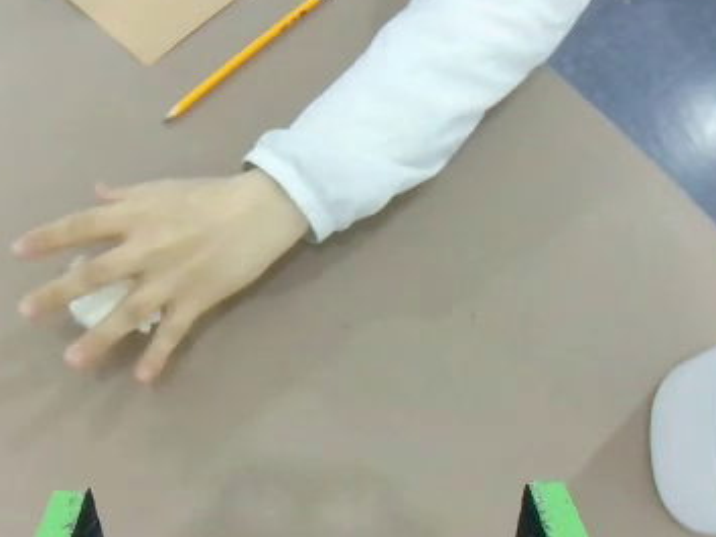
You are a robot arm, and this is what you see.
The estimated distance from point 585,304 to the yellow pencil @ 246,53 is 321 mm.
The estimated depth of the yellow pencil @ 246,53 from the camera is 559 mm.
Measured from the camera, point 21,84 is 544 mm away.
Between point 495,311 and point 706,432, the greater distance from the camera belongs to point 495,311.
